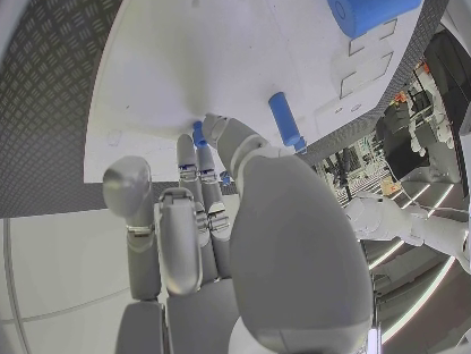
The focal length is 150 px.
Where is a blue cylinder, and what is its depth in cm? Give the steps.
Location: (287, 125)
Edge pixels: (275, 95), (294, 144)
Size in the image = sqrt((294 - 275)^2 + (144 - 95)^2) = 53 px
Real size ≈ 4.1 cm
Distance from the camera = focal length * real size / size in the image = 150 * 4.1 / 53 = 11.6 cm
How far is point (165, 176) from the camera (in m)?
0.217
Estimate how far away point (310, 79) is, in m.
0.133
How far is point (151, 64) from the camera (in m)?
0.068
